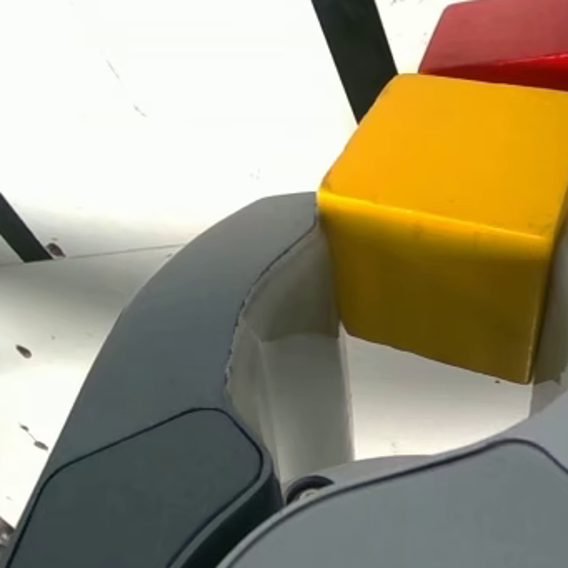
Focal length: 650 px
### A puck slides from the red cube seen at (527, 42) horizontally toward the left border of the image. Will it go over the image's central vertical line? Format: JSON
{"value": "yes"}

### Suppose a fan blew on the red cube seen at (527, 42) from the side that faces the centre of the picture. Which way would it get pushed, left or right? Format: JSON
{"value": "right"}

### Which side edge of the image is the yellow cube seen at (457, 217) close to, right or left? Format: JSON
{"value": "right"}

